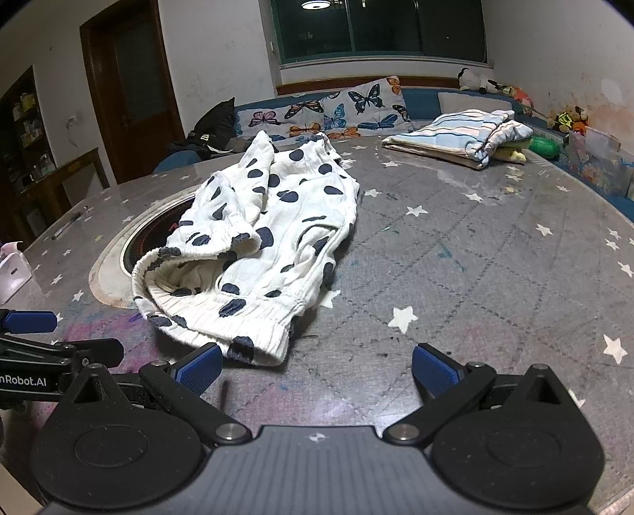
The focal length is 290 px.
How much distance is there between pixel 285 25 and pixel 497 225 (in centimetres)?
291.6

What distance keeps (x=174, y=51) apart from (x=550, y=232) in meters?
2.59

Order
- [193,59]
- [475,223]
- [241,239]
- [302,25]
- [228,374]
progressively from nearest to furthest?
1. [228,374]
2. [241,239]
3. [475,223]
4. [193,59]
5. [302,25]

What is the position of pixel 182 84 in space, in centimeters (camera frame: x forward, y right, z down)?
(178.3, -107.8, -154.4)

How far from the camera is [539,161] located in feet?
1.34

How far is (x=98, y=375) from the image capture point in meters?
0.07

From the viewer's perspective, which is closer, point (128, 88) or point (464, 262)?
point (464, 262)

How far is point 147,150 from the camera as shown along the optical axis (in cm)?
222.1

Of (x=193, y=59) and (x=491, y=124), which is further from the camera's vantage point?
(x=193, y=59)

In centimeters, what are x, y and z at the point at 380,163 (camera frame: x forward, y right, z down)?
(42.1, 9.5, -17.6)

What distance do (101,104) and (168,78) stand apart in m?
0.81

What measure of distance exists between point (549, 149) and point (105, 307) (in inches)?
81.15

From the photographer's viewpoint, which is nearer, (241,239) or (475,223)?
(241,239)

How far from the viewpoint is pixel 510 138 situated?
368 millimetres

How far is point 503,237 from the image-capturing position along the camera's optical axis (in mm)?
232

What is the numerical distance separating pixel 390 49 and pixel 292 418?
10.024 ft

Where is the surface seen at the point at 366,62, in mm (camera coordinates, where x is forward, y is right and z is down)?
(2080, 434, -1922)

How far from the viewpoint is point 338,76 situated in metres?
2.17

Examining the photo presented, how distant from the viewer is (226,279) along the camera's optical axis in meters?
0.20

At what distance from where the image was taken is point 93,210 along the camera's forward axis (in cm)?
52.6

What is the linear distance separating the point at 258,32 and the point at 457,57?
6.217ft

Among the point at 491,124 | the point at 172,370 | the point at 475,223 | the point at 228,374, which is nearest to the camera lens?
the point at 172,370

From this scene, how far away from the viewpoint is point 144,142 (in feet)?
7.14
